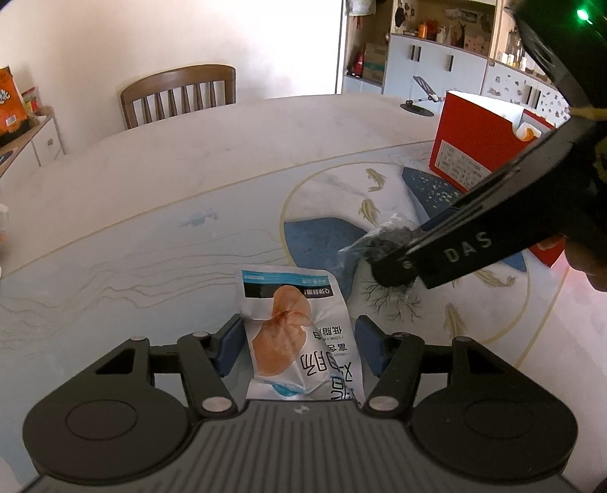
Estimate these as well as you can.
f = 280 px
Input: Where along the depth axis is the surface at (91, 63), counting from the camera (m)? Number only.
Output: 0.645
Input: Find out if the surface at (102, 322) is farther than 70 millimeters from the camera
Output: yes
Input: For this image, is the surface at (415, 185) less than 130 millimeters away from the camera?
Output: no
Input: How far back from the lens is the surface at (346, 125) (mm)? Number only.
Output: 432
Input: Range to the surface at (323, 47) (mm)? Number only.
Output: 1097
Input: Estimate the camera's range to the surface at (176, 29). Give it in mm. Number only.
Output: 749
